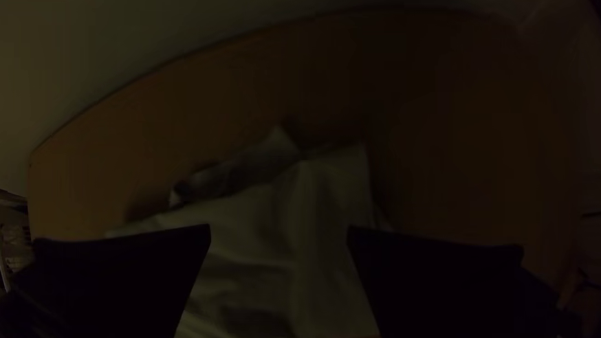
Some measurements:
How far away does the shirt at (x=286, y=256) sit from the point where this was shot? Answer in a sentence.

The shirt at (x=286, y=256) sits 219 millimetres from the camera.

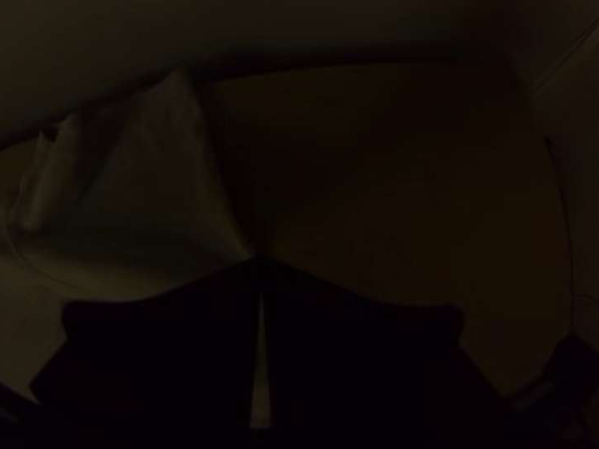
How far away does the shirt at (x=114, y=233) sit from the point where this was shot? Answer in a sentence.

The shirt at (x=114, y=233) sits 143 millimetres from the camera.

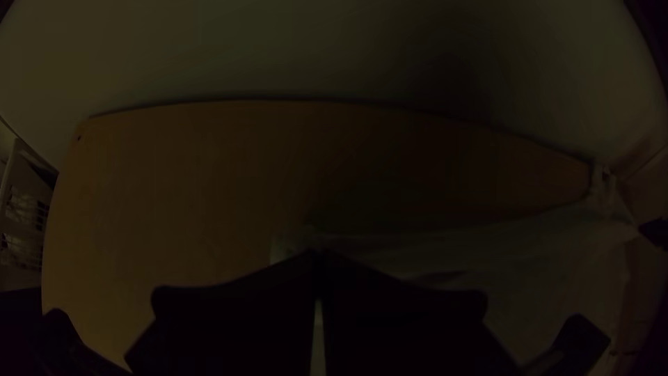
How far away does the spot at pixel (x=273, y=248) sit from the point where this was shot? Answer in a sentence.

The spot at pixel (x=273, y=248) sits 149 millimetres from the camera.

